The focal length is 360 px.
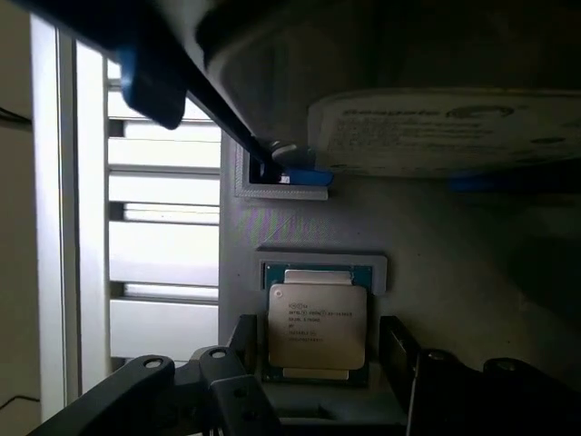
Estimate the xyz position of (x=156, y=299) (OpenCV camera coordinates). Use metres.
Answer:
(-0.066, 0.038, 0.175)

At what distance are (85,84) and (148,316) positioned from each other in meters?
0.114

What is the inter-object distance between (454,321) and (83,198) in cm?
18.4

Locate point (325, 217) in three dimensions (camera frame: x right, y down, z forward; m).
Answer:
(0.016, -0.002, 0.159)

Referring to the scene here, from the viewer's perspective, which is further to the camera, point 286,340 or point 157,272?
point 157,272

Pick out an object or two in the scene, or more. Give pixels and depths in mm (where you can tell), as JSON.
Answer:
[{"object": "cpu", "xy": [319, 327], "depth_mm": 149}, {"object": "hard drive", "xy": [444, 132]}]

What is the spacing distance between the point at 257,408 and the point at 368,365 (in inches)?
3.60

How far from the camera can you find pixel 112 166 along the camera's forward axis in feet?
0.556

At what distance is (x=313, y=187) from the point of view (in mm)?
123

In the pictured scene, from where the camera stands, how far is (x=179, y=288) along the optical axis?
0.568 feet

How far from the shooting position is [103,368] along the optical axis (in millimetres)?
177

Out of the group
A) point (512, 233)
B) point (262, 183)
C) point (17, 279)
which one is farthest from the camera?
point (17, 279)

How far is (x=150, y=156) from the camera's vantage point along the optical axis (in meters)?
0.168

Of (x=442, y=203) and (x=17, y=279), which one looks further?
(x=17, y=279)

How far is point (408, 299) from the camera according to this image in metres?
0.161

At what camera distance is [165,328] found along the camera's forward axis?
174 millimetres

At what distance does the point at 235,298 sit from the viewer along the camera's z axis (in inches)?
6.44
